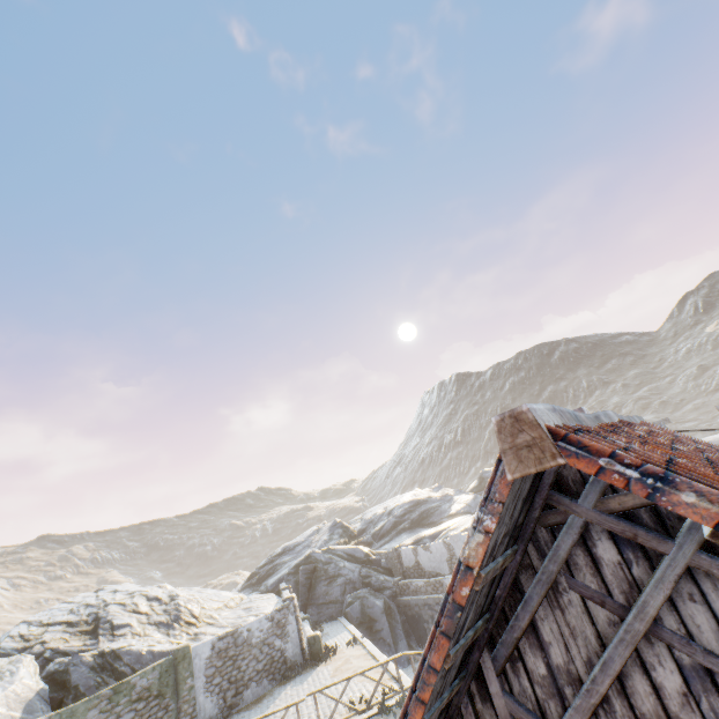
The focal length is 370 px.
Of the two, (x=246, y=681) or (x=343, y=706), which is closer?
(x=343, y=706)

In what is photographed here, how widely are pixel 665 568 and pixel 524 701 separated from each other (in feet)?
4.12

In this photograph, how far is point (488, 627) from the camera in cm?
246

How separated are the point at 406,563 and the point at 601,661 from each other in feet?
96.6

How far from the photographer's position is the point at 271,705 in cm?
1529

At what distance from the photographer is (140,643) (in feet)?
57.7

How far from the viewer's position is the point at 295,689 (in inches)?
637

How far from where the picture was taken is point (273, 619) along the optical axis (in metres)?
18.7

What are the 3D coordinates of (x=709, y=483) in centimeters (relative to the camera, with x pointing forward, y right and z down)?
(159, 152, 55)

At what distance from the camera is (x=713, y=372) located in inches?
2890

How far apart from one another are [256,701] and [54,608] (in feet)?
51.8

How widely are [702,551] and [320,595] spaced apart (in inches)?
1248

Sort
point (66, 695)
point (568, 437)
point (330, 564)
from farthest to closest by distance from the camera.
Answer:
point (330, 564)
point (66, 695)
point (568, 437)

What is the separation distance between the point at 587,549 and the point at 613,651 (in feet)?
1.67

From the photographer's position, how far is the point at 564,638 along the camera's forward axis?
2.21 metres

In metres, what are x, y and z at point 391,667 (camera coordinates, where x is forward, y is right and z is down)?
(14.95, 1.30, 12.68)

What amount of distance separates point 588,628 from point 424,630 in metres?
28.2

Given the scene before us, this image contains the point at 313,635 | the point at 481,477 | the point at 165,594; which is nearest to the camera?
the point at 313,635

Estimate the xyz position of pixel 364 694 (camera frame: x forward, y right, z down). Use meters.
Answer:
(13.70, 0.20, 12.62)

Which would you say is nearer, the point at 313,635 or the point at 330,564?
the point at 313,635

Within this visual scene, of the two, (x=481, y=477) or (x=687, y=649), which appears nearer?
(x=687, y=649)

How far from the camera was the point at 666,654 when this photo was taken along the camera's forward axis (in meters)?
1.91

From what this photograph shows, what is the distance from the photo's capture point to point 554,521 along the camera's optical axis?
7.61 ft
